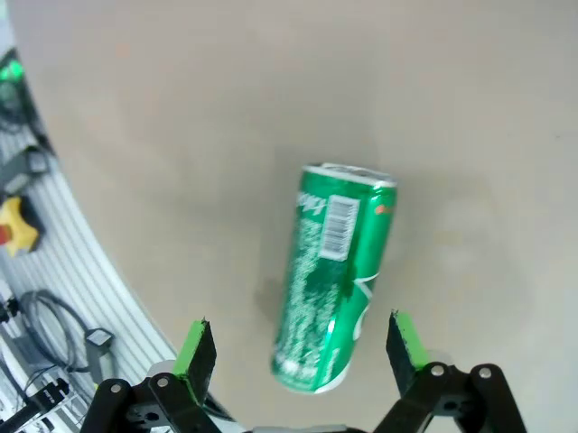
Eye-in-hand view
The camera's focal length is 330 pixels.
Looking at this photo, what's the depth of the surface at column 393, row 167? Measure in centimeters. 19.0 cm
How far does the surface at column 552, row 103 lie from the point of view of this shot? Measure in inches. 6.0 in
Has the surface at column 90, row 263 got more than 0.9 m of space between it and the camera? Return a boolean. False
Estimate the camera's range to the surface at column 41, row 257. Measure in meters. 0.483 m
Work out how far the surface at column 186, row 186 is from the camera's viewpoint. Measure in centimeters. 22.5 cm
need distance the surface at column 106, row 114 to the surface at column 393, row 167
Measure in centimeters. 22.2 cm
